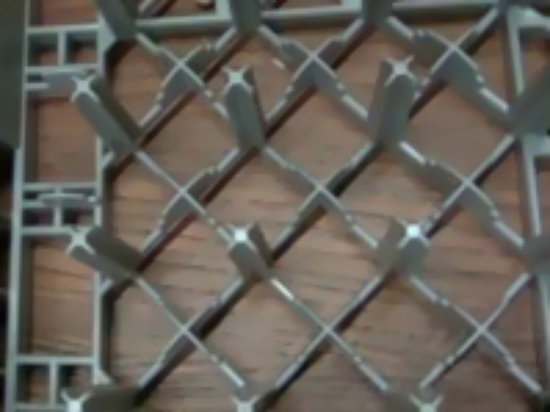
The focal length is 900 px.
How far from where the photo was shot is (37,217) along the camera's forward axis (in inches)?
14.85

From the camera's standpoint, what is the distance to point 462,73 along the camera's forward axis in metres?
0.37

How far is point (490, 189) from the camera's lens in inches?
14.70

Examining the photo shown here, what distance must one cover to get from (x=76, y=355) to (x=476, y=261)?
162 mm

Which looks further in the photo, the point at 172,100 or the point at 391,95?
the point at 172,100

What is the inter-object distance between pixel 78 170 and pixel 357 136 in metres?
0.12

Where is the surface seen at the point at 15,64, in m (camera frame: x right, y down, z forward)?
(-0.111, -0.060, 0.369)

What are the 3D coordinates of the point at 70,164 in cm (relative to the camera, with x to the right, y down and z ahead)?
(-8.9, -1.8, 38.2)

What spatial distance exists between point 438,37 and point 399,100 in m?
0.06

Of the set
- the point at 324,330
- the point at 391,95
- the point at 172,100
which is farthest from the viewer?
the point at 172,100

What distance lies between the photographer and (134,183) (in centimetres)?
38.1

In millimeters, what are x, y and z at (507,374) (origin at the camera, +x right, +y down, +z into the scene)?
(81, 60, 358)

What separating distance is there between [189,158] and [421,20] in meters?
0.11

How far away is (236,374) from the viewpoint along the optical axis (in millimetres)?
355

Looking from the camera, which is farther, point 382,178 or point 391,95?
point 382,178

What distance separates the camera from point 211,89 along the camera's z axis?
384 millimetres

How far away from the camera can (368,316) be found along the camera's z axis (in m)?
0.37

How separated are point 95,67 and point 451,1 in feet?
0.49

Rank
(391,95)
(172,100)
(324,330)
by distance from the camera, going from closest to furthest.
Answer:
(391,95), (324,330), (172,100)

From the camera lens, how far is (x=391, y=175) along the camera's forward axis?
1.239 ft

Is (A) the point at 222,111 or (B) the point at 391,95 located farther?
(A) the point at 222,111

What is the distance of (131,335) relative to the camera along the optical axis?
368 millimetres

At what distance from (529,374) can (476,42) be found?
0.13 meters
